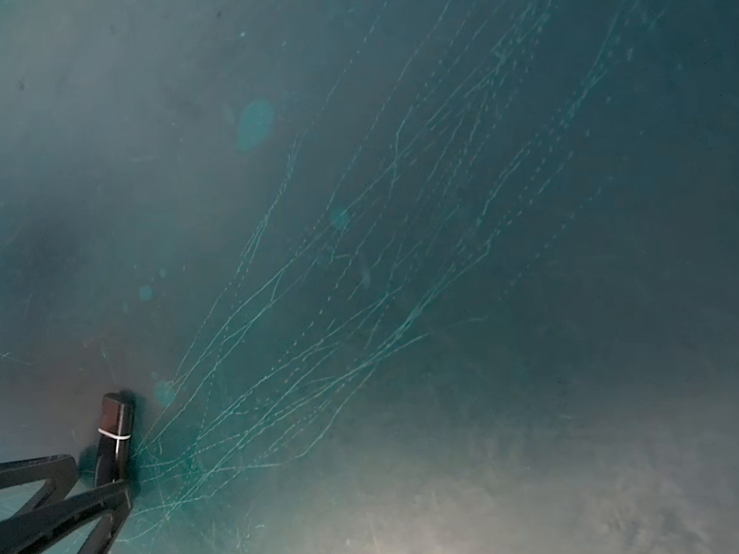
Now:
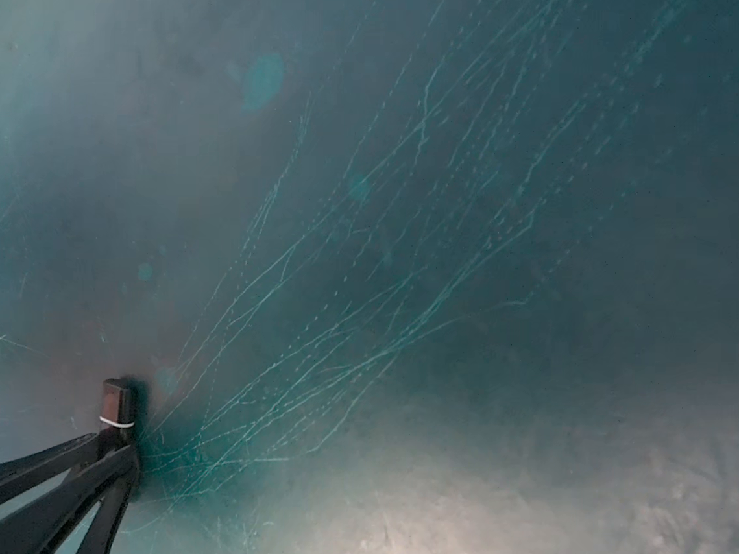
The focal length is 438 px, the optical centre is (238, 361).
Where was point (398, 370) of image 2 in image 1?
[377, 380]
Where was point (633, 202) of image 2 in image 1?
[572, 233]
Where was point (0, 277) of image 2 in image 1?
[5, 297]
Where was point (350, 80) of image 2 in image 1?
[331, 125]
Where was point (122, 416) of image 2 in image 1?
[120, 429]
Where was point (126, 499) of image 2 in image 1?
[125, 508]
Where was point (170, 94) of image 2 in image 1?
[171, 133]
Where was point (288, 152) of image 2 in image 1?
[277, 187]
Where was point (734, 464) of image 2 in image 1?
[664, 458]
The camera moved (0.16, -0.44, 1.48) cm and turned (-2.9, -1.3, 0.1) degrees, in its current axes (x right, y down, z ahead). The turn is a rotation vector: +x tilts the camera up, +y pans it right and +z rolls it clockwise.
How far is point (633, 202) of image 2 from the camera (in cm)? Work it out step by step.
In image 1: (572, 233)
Lens distortion: small, but non-square pixels can throw off triangulation
Estimated depth ≈ 11.2 cm
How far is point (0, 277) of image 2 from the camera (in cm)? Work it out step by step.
In image 1: (5, 297)
Lens distortion: small
With the camera's turn undone = (5, 297) rotated by (2.9, 1.3, -0.1) degrees = (16, 275)
Parallax in x = 16 − 0 = 16 px
Pixels from centre = 16 − 238 = -222 px
Depth = (focal length × move right − pixels from centre × move ahead) ÷ parallax = (438 × 0.16 − (-222) × 1.48) ÷ 16 = (70.08 − (-328.56)) ÷ 16 = 398.64 ÷ 16 = 24.9 cm
